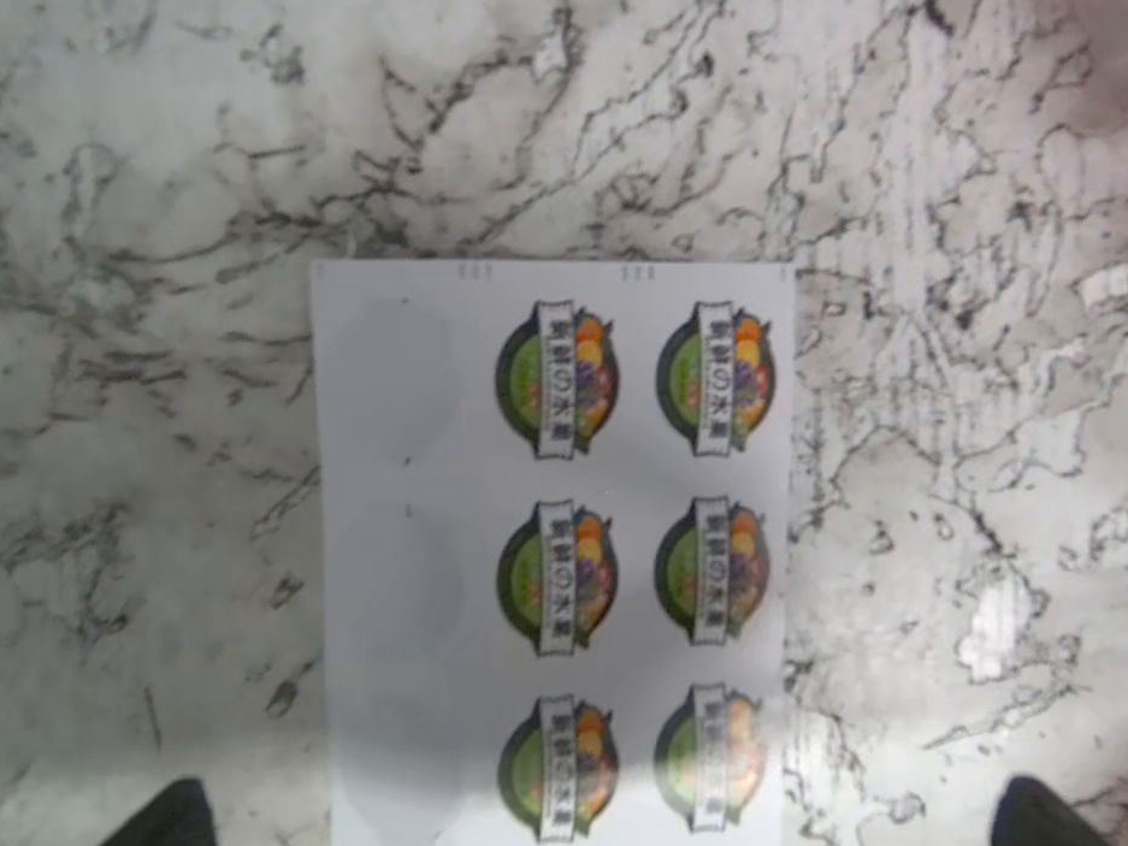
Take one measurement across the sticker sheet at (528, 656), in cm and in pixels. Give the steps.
Actual size ≈ 7.2 cm
Edges: (325, 656), (781, 656)
Apparent size = 781 - 325 = 456 px
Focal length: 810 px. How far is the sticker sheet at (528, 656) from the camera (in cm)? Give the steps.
Depth = focal length · actual size / apparent size = 810 · 7.2 / 456 = 12.8 cm
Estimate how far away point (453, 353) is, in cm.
12.0
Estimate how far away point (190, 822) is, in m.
0.095
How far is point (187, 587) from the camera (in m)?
0.122
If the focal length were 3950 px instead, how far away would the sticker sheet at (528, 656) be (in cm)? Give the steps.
Depth = focal length · actual size / apparent size = 3950 · 7.2 / 456 = 62.4 cm
